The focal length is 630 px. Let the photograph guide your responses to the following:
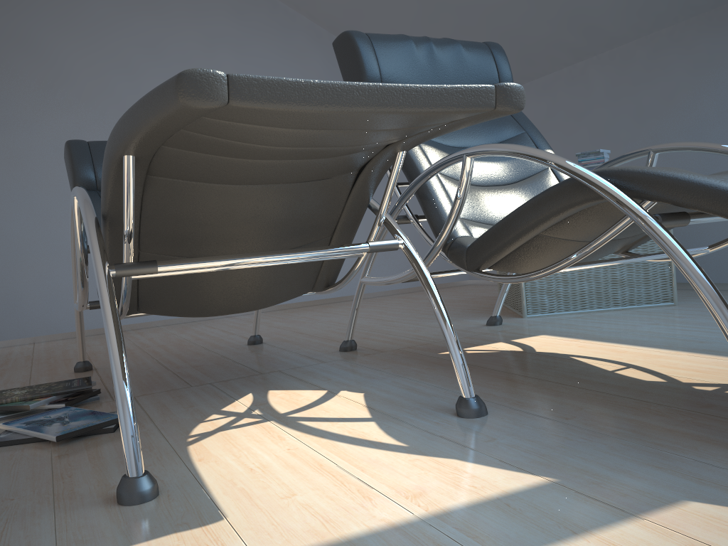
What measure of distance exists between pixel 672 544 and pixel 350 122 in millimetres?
776

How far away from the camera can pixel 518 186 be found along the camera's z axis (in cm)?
230

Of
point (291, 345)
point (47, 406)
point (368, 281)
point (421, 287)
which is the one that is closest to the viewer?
point (47, 406)

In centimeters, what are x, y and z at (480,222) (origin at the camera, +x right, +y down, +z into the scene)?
(39, -17, 209)

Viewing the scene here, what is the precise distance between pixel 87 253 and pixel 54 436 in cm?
62

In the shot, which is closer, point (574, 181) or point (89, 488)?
point (89, 488)

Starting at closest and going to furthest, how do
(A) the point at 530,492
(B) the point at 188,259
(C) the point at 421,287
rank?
(A) the point at 530,492, (B) the point at 188,259, (C) the point at 421,287

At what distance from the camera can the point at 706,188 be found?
120cm

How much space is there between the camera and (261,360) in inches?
100

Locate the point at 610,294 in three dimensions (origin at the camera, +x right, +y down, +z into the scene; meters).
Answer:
(1.20, 0.11, 3.07)

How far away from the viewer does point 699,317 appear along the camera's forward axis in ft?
8.60

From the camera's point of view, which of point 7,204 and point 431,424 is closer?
point 431,424

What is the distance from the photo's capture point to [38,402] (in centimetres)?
190

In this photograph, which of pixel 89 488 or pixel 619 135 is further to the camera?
pixel 619 135

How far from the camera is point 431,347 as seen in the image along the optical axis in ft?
8.18

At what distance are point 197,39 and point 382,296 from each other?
236cm

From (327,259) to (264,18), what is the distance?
3.53 metres

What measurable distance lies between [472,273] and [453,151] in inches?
23.7

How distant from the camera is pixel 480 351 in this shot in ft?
7.57

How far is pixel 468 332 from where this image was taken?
279 cm

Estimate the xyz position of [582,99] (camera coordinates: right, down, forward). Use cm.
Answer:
(145, -115, 419)

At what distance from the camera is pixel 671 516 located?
2.96 feet

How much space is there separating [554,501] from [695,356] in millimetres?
1163
